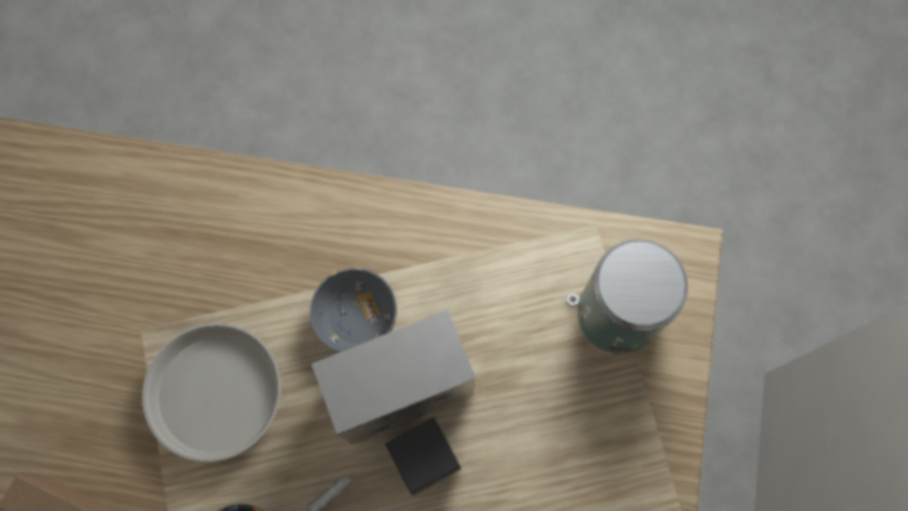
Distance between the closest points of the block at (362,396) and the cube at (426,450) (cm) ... 0.9 cm
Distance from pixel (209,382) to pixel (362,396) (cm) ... 17.2 cm
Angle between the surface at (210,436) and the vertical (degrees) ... 90°
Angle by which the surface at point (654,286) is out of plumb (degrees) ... 90°
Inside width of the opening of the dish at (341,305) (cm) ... 7.2 cm
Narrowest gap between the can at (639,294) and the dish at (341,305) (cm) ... 15.8 cm
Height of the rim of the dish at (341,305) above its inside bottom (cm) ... 2.8 cm
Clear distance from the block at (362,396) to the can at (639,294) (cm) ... 10.9 cm
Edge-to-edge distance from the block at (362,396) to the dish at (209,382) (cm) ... 3.8 cm
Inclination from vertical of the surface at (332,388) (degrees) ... 90°
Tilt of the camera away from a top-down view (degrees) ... 16°
